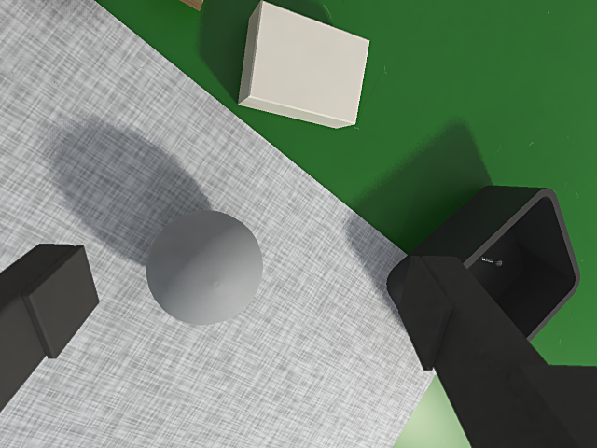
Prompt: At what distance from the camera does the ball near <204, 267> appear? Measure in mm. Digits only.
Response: 134

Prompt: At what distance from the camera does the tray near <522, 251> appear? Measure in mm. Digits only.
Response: 289

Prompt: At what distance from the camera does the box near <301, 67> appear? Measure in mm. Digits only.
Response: 172

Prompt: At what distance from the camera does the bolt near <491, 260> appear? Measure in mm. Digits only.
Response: 274

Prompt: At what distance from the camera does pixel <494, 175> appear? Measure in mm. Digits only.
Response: 274

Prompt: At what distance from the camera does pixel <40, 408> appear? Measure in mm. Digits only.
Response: 164

